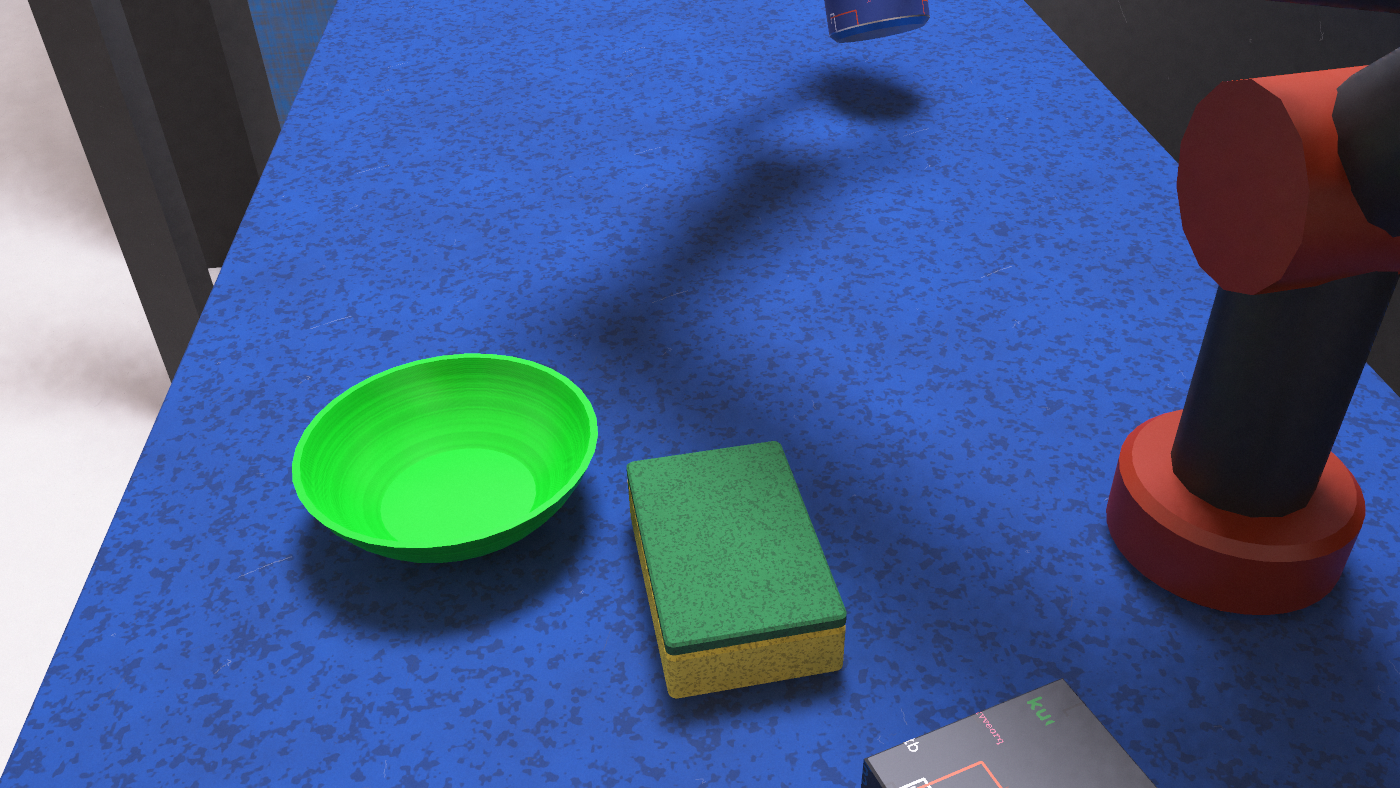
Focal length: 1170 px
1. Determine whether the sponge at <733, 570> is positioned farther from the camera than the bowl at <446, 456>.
No.
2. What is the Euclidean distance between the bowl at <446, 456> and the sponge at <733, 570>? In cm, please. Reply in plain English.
distance from the bowl at <446, 456> to the sponge at <733, 570> is roughly 15.7 cm
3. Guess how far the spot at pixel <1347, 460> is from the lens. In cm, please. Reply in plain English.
Looking through the camera, the spot at pixel <1347, 460> is about 49.4 cm away.
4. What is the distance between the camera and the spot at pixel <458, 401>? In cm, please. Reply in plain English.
Relative to the camera, the spot at pixel <458, 401> sits at a depth of 51.2 cm.
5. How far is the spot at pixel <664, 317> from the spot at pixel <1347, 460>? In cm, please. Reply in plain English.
Measured point to point, the spot at pixel <664, 317> and the spot at pixel <1347, 460> are 31.4 cm apart.
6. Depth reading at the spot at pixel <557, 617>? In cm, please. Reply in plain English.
Seen from the camera, the spot at pixel <557, 617> lies at a depth of 43.6 cm.
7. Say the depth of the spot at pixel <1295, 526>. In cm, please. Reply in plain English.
The spot at pixel <1295, 526> lies at roughly 41.4 cm from the camera.
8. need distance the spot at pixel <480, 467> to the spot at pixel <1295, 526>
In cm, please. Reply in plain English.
distance from the spot at pixel <480, 467> to the spot at pixel <1295, 526> is roughly 31.6 cm
